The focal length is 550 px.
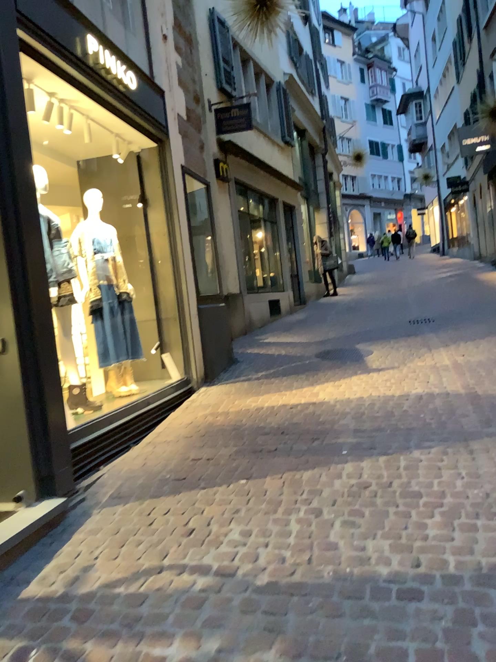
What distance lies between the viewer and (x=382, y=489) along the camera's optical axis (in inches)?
115

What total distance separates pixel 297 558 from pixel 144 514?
962 millimetres

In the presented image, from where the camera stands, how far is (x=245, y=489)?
3.12 m

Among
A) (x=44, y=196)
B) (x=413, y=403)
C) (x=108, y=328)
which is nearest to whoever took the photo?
(x=44, y=196)

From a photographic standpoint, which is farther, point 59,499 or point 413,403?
point 413,403

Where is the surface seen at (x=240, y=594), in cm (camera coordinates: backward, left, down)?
(-212, 3, 105)

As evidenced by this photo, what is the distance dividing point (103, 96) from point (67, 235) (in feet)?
4.05

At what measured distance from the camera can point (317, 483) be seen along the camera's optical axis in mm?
3084

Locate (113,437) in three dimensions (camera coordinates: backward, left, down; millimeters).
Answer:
(-4020, 977, 830)

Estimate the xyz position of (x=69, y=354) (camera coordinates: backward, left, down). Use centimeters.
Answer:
(-374, 121, 21)

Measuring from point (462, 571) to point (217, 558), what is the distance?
101 cm

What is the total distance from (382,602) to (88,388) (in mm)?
2914

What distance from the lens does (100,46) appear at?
437 cm

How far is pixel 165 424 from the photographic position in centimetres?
445

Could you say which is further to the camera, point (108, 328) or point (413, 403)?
point (108, 328)

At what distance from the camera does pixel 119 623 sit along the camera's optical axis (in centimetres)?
202

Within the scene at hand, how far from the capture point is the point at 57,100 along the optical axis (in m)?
4.17

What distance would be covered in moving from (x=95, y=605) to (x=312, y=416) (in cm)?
244

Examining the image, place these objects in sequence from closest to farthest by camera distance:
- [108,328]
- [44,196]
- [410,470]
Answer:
[410,470] < [44,196] < [108,328]

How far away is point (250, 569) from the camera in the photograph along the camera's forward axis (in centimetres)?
230

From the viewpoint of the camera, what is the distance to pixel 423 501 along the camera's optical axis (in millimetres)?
2709

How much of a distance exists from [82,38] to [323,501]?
361 cm
